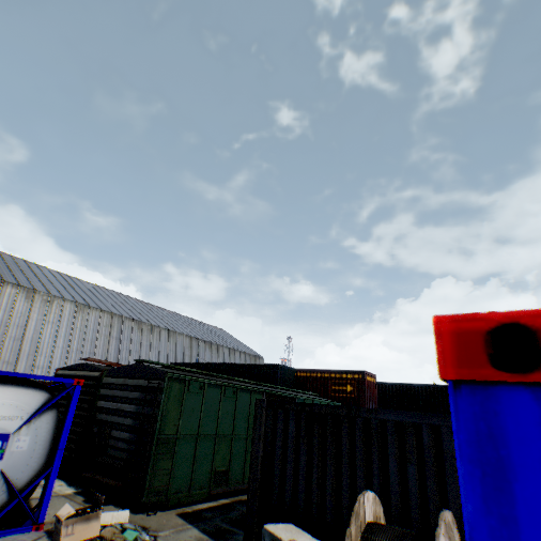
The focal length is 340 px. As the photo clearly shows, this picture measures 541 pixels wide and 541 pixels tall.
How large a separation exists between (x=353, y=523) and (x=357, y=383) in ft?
70.8

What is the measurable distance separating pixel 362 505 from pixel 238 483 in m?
8.25

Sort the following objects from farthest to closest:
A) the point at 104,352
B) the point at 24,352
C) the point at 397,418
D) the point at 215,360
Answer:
the point at 215,360 → the point at 104,352 → the point at 24,352 → the point at 397,418

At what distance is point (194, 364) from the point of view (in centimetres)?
3072

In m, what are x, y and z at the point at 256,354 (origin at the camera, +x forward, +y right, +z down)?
(62.94, -2.89, 15.45)

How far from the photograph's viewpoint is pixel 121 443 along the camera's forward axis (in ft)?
32.5

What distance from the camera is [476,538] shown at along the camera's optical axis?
603 mm

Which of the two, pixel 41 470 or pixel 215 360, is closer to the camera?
pixel 41 470

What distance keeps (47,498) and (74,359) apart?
30.7 metres

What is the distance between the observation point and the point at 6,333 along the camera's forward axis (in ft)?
96.3

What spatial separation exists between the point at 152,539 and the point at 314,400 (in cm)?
1082

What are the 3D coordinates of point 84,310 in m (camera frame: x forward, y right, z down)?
(36.54, -20.43, 4.45)

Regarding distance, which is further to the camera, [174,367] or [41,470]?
[174,367]

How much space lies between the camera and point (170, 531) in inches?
311

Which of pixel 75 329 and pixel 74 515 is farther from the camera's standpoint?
pixel 75 329

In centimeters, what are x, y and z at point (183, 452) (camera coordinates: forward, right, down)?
(1004, -259, 536)

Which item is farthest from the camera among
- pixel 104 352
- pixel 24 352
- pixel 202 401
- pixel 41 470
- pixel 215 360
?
pixel 215 360

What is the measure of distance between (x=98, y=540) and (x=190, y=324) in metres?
52.6

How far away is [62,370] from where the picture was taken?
13.3 metres

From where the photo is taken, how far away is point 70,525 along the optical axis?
6.60m

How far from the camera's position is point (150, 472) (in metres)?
8.98

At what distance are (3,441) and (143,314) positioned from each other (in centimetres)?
4197

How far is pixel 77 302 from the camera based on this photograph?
36.2m
